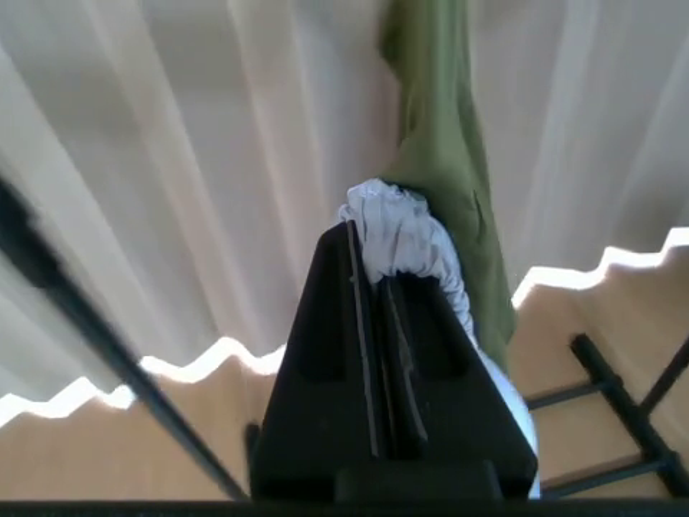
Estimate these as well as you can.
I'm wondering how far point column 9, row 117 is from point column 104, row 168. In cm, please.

11.9 cm

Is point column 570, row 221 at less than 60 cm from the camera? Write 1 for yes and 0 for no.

0

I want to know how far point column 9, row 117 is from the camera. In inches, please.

21.0 in

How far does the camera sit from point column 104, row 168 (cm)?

61.2 cm

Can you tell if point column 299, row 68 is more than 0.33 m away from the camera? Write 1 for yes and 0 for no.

1

